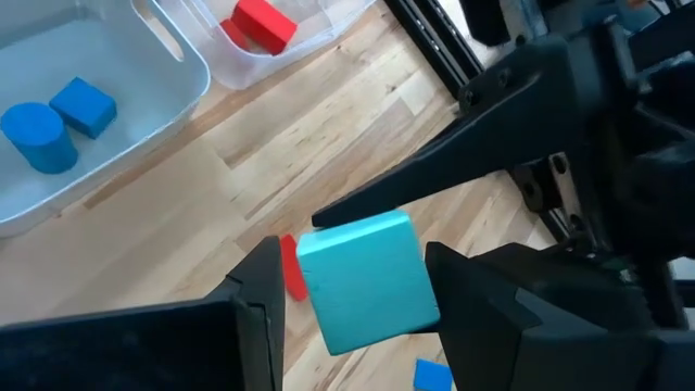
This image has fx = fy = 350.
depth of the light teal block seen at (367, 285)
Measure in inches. approx. 3.6 in
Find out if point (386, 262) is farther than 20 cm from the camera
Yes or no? no
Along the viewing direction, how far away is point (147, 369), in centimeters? approx. 4.0 cm
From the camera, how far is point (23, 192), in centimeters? approx. 26.0 cm
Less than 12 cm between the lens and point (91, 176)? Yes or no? no
